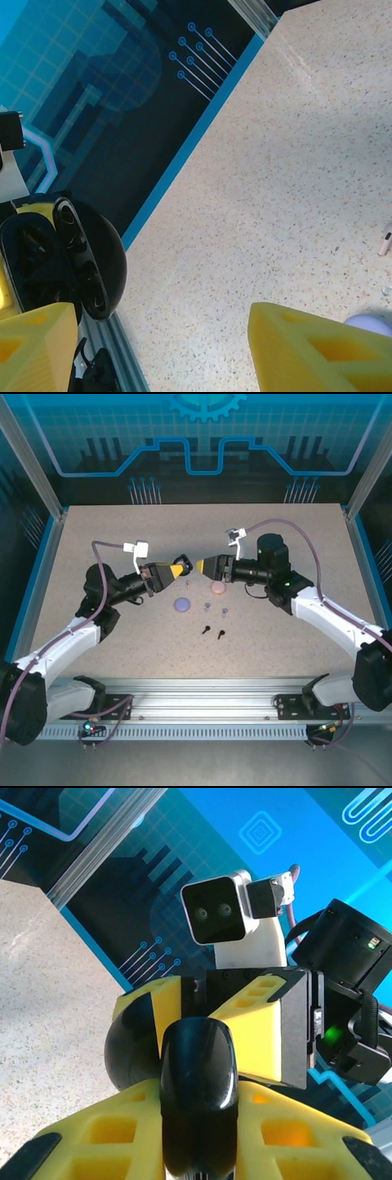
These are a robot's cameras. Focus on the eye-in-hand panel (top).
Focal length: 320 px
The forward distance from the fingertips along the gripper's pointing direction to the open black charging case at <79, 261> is 1.4 in.
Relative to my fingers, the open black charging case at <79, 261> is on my left.
